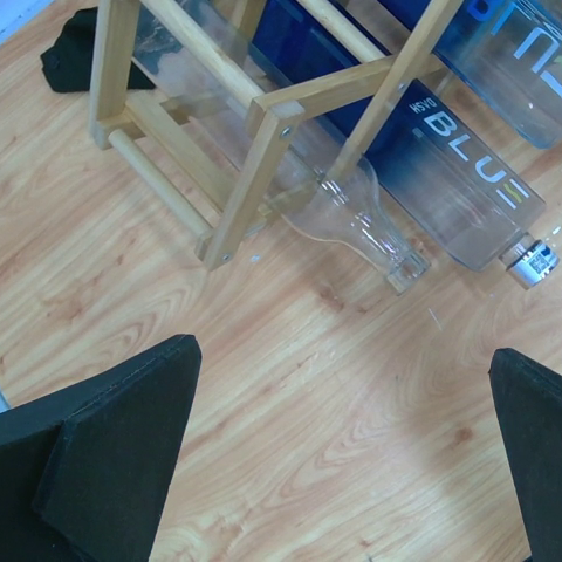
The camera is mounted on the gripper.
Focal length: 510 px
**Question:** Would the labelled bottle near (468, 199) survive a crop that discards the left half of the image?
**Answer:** yes

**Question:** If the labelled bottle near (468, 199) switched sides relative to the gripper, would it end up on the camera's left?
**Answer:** yes

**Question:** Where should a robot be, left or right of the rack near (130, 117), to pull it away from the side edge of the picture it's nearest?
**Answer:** right

